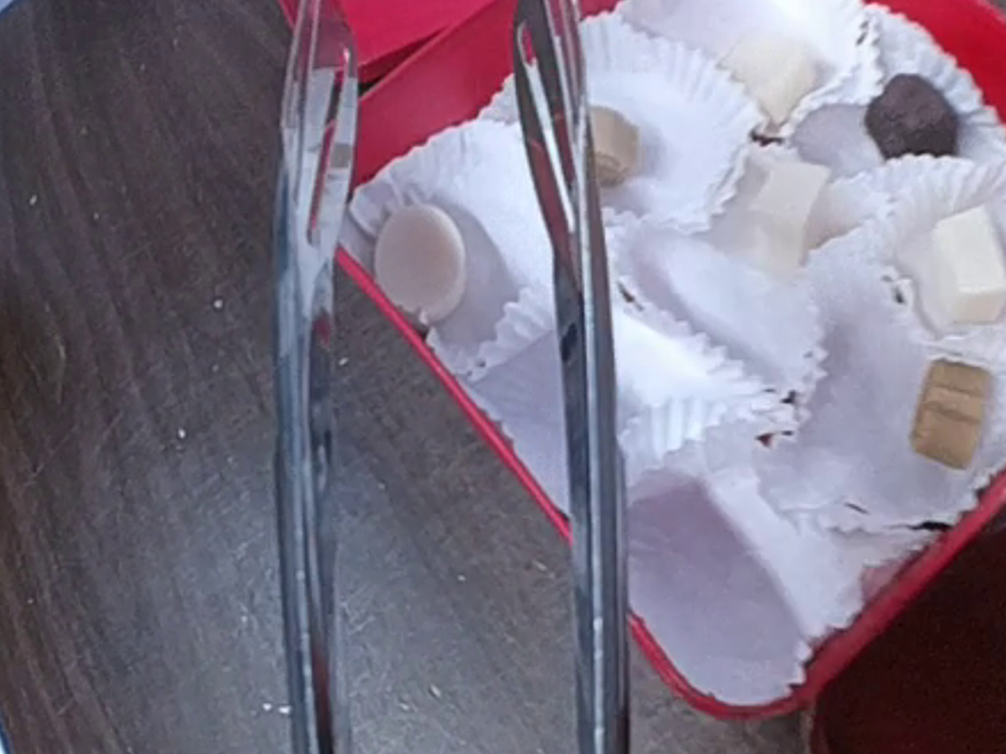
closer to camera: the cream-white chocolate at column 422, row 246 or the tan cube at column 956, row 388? Looks like the tan cube.
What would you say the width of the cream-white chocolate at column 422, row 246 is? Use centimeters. About 2.7 cm.
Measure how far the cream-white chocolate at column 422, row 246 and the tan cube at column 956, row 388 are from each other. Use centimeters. That's roughly 15.6 cm.
